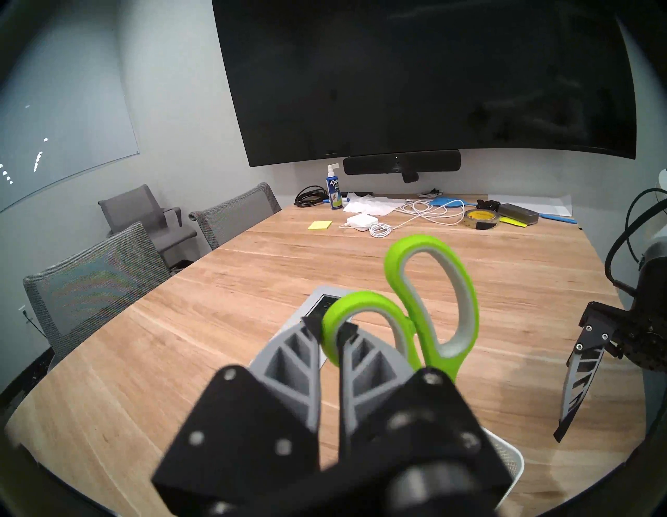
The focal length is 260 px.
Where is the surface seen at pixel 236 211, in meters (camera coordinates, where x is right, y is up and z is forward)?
(-0.405, 0.191, 1.054)

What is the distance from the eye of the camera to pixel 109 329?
1.825 ft

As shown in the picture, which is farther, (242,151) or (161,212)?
(161,212)

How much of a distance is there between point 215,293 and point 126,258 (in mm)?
396

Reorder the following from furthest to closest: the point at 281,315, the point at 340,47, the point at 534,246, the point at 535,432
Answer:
the point at 340,47 → the point at 534,246 → the point at 281,315 → the point at 535,432

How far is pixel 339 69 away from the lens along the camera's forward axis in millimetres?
897

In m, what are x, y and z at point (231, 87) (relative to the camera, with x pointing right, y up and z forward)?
(-0.489, 0.822, 1.130)

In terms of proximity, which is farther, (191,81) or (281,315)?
(191,81)

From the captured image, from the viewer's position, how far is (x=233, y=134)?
1398 mm

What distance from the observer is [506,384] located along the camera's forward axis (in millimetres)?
310

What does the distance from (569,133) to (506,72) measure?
0.922ft

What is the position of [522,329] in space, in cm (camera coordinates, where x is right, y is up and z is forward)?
(31.8, -12.1, 38.4)

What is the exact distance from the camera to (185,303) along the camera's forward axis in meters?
0.61

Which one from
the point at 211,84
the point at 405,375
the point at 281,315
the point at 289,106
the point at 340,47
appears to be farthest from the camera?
the point at 211,84

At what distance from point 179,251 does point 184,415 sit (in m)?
2.40

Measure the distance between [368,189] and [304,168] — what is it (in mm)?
364

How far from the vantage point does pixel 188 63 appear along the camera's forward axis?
50.82 inches

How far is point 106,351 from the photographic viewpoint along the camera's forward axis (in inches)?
18.97

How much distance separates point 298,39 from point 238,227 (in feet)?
2.63

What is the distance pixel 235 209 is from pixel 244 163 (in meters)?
0.56

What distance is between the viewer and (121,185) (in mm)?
1881

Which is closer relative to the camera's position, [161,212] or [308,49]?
[308,49]

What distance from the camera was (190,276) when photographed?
74.2 centimetres
